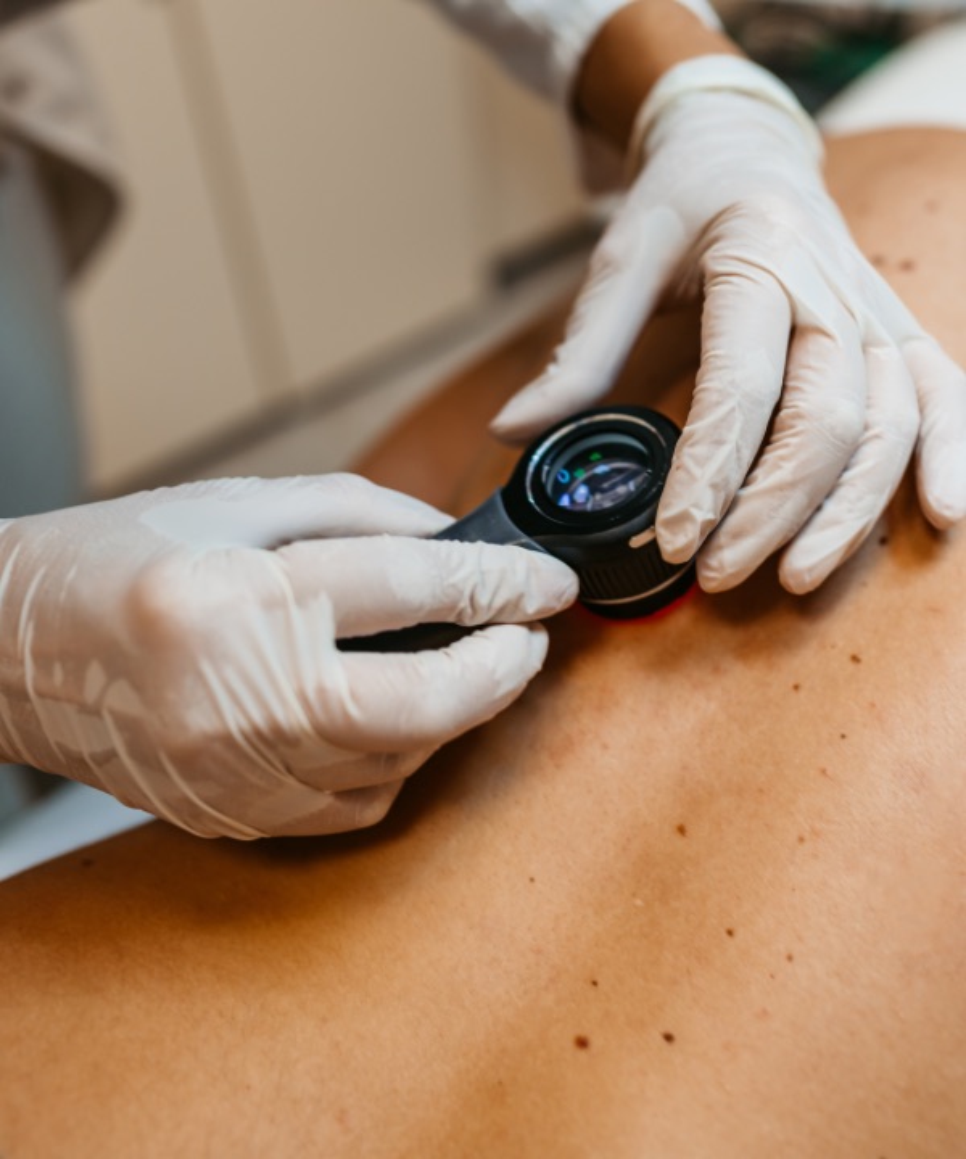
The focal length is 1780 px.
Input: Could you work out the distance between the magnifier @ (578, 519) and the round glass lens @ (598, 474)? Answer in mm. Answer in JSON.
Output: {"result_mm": 26}
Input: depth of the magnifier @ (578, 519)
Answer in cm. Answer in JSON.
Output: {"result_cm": 42.9}
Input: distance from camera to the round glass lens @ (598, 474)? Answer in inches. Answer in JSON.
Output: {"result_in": 17.8}
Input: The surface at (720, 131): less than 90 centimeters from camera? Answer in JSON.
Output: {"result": true}
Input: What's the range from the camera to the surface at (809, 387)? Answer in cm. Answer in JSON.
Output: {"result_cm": 44.0}
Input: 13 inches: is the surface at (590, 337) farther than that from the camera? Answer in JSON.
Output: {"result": true}
